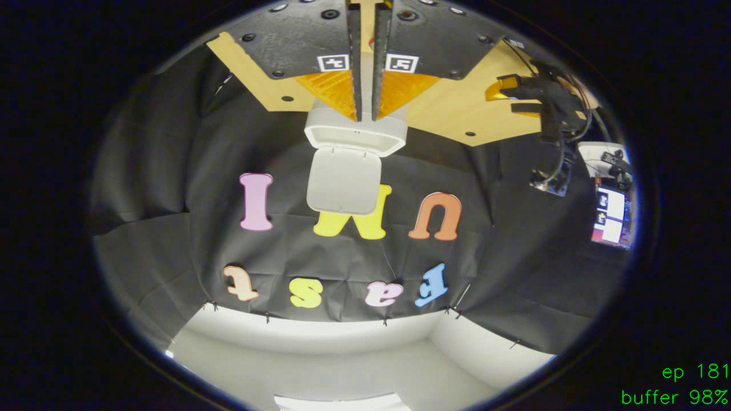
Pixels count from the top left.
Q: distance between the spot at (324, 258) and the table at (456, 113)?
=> 98.0cm
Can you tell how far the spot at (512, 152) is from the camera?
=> 76.6cm
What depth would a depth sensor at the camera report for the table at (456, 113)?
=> 59.7cm
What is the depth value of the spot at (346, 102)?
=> 11.7cm
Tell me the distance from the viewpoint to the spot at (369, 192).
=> 49.3cm
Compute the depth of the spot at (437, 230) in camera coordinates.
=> 95.4cm
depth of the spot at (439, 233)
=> 94.7cm
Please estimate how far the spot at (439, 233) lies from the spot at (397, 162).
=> 50.5cm
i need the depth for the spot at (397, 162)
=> 85.6cm
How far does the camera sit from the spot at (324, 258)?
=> 87.0cm
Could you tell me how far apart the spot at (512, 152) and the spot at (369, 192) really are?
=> 95.2cm
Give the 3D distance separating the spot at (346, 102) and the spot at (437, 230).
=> 98.0cm
